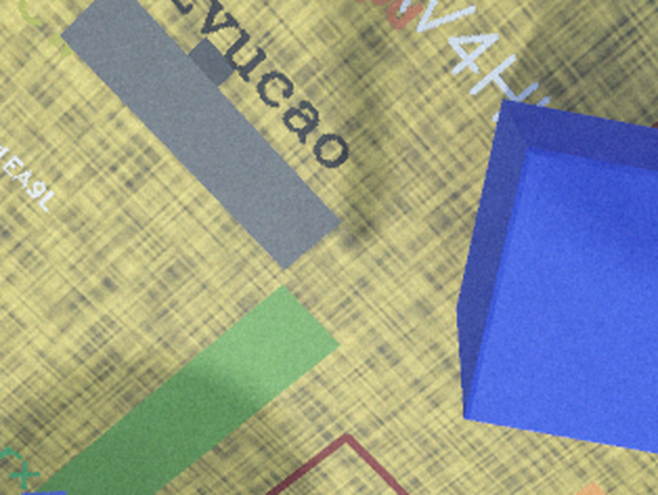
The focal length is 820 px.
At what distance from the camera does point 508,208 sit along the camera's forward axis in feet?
0.40

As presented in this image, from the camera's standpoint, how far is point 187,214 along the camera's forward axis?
0.559 feet

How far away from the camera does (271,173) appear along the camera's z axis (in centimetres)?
16.5

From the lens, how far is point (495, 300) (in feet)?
0.40

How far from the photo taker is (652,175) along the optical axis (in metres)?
0.11

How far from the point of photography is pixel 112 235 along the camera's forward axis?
174 millimetres

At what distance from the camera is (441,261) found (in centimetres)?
16.7

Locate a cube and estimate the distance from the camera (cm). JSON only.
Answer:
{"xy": [627, 284], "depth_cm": 11.8}
